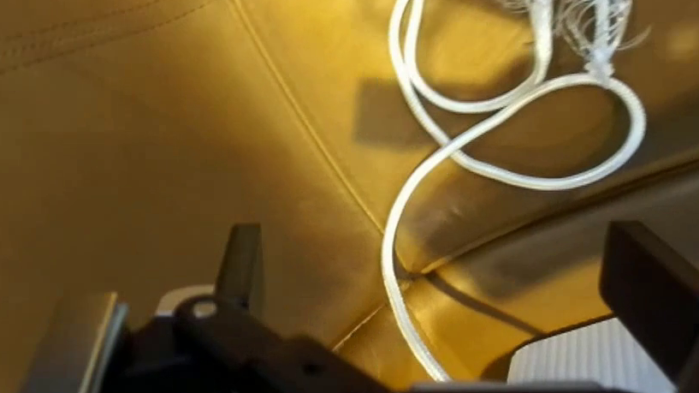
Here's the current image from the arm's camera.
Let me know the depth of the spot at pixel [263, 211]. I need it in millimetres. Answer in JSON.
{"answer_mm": 326}

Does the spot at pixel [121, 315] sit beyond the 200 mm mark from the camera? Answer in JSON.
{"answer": false}

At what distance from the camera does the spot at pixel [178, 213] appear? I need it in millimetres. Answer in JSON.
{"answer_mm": 284}

